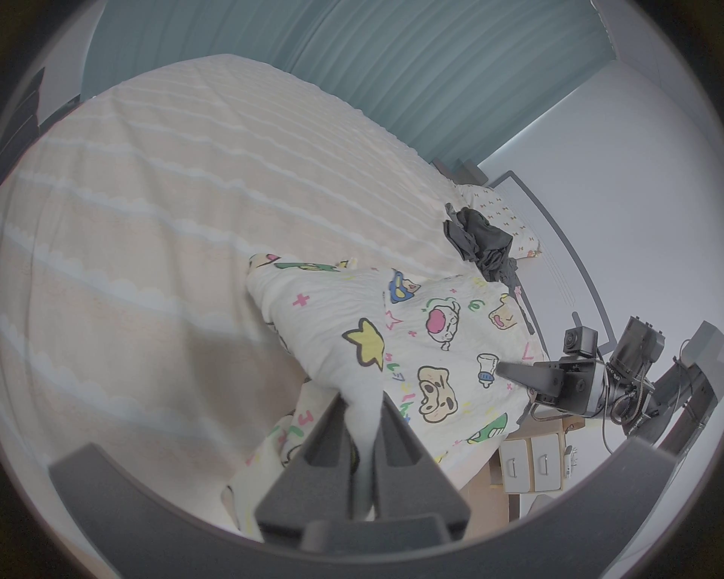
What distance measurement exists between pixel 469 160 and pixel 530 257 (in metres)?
1.10

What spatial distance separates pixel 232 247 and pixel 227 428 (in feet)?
0.48

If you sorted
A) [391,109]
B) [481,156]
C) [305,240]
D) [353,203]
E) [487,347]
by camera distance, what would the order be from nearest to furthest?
1. [487,347]
2. [305,240]
3. [353,203]
4. [391,109]
5. [481,156]

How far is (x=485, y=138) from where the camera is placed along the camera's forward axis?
1250 mm

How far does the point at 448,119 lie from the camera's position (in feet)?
3.61

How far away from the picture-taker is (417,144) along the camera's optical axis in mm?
1300

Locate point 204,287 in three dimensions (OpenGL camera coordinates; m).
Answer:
(-0.123, 0.002, -0.129)

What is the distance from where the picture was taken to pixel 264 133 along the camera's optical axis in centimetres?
26.5

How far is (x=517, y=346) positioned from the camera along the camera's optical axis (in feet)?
0.52

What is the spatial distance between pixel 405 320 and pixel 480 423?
4.47 inches

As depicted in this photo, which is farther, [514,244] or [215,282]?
[514,244]

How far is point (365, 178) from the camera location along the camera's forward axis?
15.39 inches

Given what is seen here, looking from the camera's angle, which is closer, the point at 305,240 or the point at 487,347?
the point at 487,347

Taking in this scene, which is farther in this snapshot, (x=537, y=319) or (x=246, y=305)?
(x=537, y=319)

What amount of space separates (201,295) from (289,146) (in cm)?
30.5

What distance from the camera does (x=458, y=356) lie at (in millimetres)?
151

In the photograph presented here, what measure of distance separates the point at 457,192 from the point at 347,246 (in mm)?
1271

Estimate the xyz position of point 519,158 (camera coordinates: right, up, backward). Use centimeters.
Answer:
(131.9, 108.7, -114.3)

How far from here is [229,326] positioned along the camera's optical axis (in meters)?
0.13

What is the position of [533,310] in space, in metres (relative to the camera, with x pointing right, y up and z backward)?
(1.101, -0.135, -0.995)

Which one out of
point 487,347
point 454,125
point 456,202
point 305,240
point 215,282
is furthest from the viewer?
point 454,125

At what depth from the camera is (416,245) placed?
37.9cm

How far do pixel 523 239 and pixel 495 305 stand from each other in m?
1.24
